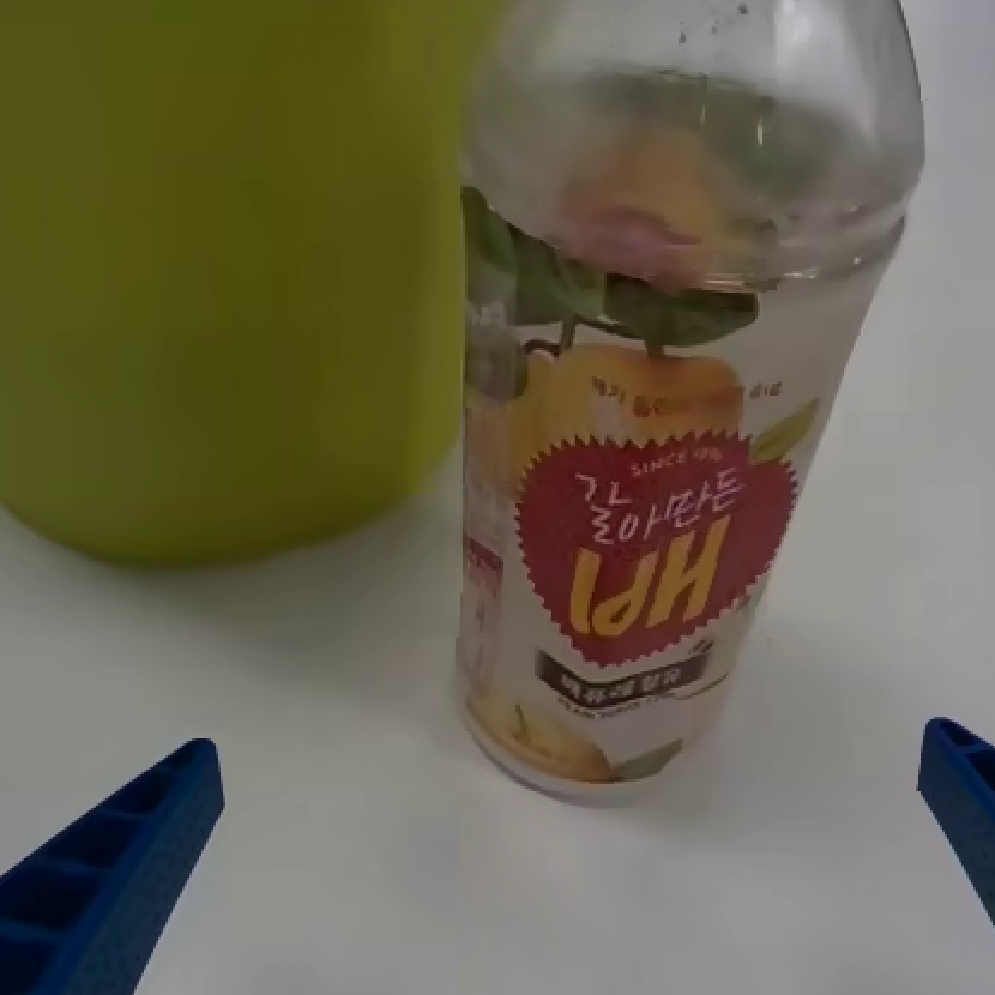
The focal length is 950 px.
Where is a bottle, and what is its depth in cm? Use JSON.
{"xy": [696, 145], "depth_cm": 11.2}
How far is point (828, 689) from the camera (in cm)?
24.2
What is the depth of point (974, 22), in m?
0.61
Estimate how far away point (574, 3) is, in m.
0.11
